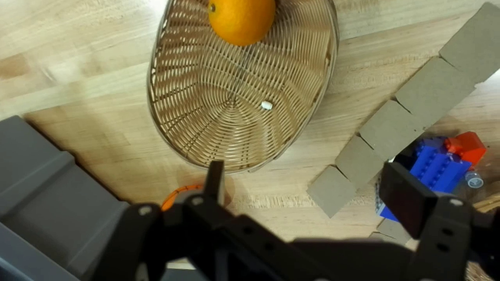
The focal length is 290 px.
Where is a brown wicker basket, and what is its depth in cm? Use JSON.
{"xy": [234, 136], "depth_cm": 34.3}
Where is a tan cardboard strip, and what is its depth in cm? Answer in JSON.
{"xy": [390, 124], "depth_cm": 28.6}
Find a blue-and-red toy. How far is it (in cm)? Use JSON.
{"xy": [439, 169], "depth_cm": 27.0}
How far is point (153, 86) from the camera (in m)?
0.29
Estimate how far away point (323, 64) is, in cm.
24.3
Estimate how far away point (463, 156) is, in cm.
25.8
